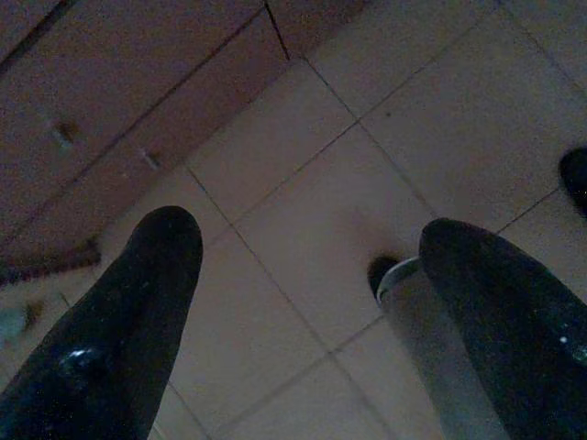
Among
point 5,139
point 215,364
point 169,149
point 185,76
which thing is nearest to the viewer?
point 5,139

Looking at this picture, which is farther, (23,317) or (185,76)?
(23,317)

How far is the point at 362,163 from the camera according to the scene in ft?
2.057

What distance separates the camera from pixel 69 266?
2.049ft

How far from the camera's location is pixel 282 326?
671 millimetres

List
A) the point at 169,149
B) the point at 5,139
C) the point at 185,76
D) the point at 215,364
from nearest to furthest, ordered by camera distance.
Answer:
1. the point at 5,139
2. the point at 185,76
3. the point at 169,149
4. the point at 215,364

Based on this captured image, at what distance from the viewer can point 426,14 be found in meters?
0.595

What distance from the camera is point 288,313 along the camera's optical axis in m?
0.669

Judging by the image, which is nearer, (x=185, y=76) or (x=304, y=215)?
(x=185, y=76)

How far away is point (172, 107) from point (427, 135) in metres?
0.391

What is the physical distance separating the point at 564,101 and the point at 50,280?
0.855 m

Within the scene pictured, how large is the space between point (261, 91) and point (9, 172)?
38.4cm

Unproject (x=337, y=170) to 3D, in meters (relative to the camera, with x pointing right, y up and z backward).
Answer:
(0.070, 0.084, -0.635)

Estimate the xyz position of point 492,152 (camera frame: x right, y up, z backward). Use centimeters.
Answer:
(30.9, 10.5, -58.7)

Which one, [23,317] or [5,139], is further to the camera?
[23,317]

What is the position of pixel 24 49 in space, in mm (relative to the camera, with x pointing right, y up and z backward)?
(-190, 119, -260)

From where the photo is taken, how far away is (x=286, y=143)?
25.18 inches

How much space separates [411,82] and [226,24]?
1.091 feet

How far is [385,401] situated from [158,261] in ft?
2.217

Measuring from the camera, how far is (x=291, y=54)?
22.29 inches

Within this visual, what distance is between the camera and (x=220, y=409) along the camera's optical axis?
0.691 meters

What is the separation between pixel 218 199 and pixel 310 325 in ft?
0.904

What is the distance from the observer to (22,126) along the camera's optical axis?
12.45 inches
